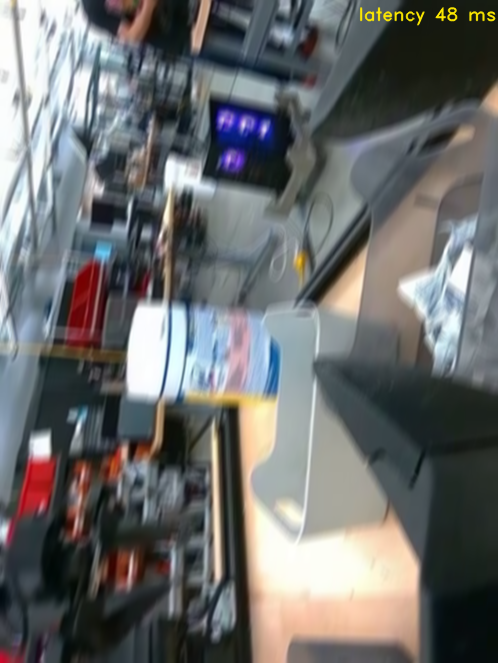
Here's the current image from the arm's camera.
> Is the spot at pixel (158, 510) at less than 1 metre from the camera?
No.
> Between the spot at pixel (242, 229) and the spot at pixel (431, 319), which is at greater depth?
The spot at pixel (242, 229).
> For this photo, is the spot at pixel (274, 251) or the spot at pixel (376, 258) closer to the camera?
The spot at pixel (376, 258).
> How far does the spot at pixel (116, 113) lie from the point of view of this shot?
Approx. 5.00 metres.
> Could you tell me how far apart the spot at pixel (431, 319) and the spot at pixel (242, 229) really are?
Approx. 3.90 metres.
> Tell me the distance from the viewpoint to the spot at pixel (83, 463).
Approx. 2.41 metres.
